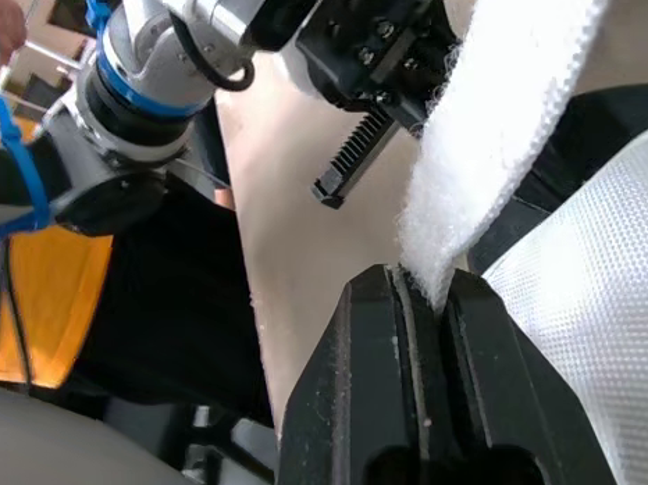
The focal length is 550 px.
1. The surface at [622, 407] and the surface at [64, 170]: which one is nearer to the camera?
The surface at [622, 407] is nearer.
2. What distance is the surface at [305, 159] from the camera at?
That's 33.5 centimeters.
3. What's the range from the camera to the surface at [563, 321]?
Roughly 11.3 centimeters from the viewpoint.
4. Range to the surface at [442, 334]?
The surface at [442, 334] sits about 7.0 centimeters away.
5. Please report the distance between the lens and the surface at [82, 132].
That's 30.3 centimeters.
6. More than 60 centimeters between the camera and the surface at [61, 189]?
no
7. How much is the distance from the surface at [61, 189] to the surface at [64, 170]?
That's roughly 1.1 centimeters.
